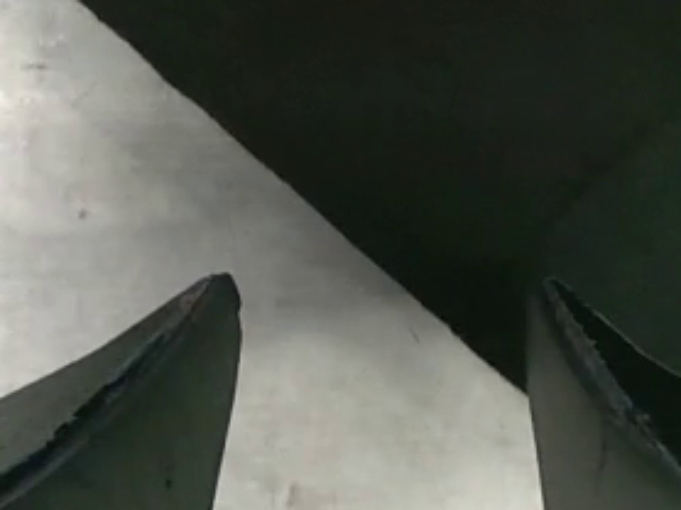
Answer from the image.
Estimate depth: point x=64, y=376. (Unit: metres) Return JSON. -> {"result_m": 0.105}
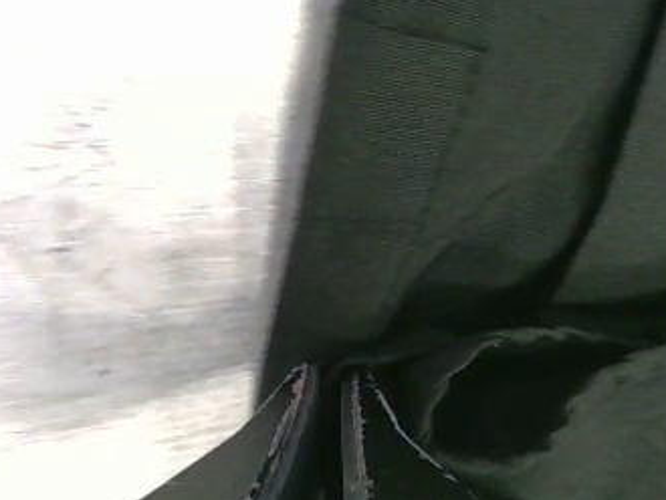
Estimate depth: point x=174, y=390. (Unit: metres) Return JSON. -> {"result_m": 0.154}
